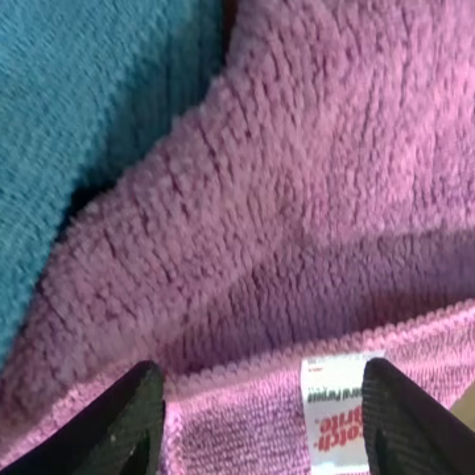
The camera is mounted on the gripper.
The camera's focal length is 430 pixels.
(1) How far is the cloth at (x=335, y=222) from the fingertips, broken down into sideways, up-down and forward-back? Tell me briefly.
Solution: Head 19 millimeters to the right, 30 millimeters up and 27 millimeters forward.
